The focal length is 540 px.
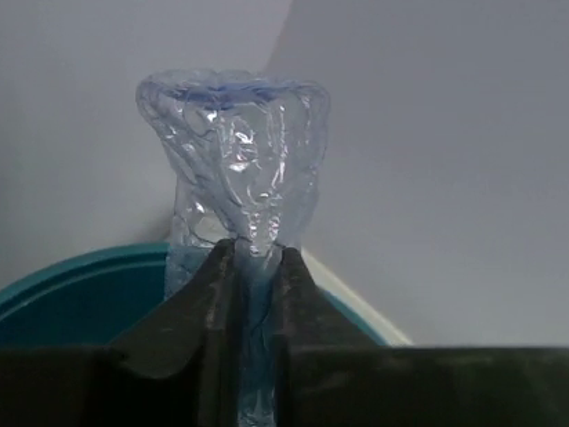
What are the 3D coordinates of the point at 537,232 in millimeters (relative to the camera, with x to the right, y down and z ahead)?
(204, 16, 435)

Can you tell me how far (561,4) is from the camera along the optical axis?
33.2 cm

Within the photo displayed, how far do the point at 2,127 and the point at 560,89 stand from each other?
1.131ft

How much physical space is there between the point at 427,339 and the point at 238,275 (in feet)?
1.621

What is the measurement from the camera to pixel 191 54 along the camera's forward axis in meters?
0.376

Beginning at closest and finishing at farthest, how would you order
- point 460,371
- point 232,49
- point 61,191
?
point 460,371
point 61,191
point 232,49

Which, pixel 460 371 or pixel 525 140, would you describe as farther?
pixel 525 140

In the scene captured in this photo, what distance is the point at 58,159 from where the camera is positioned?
13.20 inches

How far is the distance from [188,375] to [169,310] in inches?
1.21

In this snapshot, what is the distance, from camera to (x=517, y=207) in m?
0.432

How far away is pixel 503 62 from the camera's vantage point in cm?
37.3

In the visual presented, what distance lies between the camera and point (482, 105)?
40.0cm

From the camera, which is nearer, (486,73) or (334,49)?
(486,73)

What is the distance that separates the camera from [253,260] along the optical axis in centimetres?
13.3

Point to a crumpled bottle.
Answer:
[239, 156]

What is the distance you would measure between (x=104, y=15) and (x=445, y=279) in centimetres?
38.7

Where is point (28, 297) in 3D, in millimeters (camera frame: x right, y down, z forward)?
(-109, 36, 230)

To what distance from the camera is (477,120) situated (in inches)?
16.11
